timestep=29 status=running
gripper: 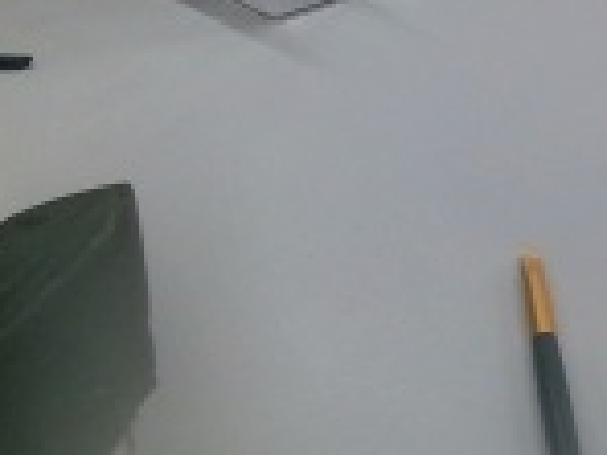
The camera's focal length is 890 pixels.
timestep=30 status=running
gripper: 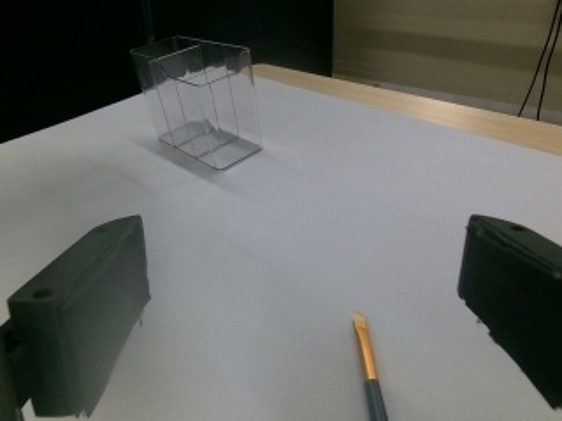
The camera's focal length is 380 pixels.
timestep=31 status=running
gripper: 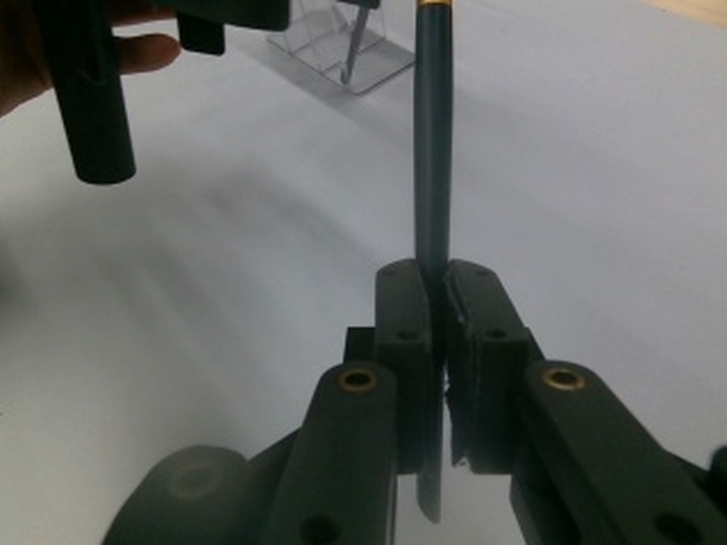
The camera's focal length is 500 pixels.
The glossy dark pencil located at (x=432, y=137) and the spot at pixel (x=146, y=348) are 196 mm apart.
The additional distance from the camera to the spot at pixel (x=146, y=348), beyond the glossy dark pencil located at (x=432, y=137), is 150 mm.
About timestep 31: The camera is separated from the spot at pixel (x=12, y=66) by 234 mm.
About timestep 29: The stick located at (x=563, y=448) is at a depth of 211 mm.
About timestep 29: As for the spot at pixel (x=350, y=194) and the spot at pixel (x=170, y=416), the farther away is the spot at pixel (x=350, y=194).
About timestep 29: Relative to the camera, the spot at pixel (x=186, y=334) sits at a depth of 261 mm.
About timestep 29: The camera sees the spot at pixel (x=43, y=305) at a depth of 77 mm.
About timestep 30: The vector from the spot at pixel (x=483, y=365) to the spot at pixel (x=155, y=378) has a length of 167 mm.
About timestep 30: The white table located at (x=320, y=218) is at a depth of 294 mm.
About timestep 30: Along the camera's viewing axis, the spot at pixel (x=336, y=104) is 463 mm out.
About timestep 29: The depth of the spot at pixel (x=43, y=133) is 355 mm.
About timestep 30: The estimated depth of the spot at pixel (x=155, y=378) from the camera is 201 mm.
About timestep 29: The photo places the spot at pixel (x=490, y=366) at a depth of 241 mm.
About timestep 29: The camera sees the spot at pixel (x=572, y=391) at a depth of 231 mm.
